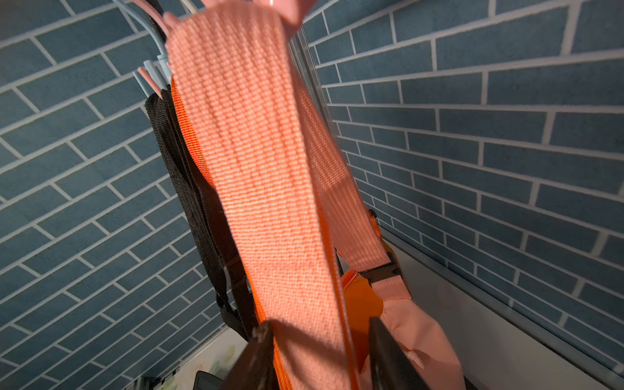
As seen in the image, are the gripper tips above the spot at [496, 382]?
yes
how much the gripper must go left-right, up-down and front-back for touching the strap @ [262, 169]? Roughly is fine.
left 2 cm, up 7 cm, forward 0 cm
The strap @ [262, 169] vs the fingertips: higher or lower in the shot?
higher
